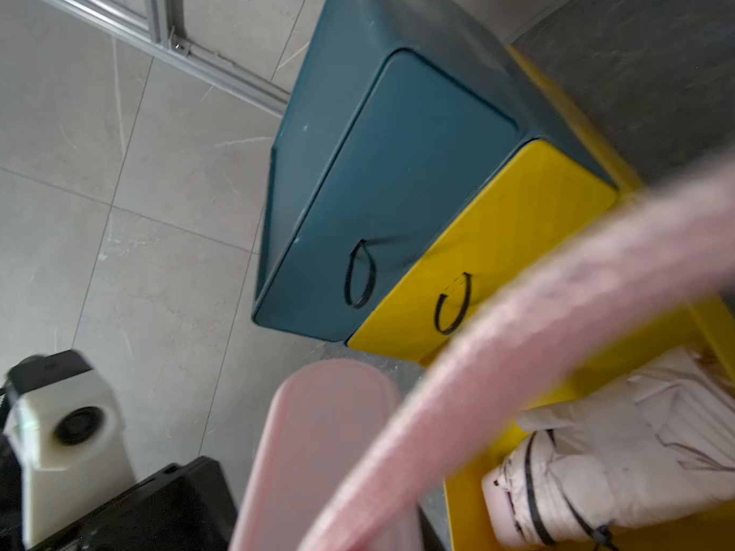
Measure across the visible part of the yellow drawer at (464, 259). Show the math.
True size ≈ 18.2 cm
Opposite edges: (356, 348), (579, 166)
Apparent size = √((579 - 356)² + (348 - 166)²) = 288 px
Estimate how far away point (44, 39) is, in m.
0.584
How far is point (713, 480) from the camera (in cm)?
15.7
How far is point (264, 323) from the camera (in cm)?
25.9
